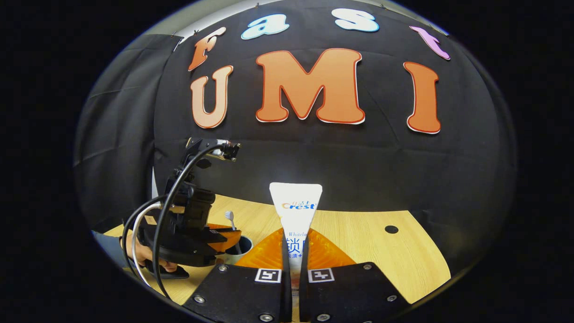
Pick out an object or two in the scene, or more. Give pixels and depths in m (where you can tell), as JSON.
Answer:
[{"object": "cable", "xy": [172, 195]}, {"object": "cup", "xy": [238, 251]}, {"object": "toothpaste", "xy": [295, 204], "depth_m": 0.141}]

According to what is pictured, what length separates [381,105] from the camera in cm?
36.6

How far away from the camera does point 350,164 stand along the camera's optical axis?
1.532 feet

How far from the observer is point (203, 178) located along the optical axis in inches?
29.50

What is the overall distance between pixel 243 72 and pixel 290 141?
0.380 meters

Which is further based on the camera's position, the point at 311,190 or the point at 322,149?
the point at 322,149

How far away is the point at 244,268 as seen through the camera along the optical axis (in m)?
0.061

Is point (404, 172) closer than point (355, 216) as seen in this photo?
Yes

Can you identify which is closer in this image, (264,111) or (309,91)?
(309,91)

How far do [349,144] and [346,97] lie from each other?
171 millimetres

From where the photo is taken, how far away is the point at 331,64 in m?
0.375

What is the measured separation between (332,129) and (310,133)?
7.1 centimetres

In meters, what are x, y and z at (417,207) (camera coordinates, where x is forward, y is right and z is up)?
(0.414, 0.540, -0.216)

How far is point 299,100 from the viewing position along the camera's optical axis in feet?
1.484

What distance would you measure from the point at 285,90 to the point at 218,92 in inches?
12.65

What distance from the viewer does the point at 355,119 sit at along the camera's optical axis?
1.345 feet

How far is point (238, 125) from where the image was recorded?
562 mm

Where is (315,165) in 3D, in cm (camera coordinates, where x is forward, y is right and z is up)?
(51.1, 9.9, -1.7)
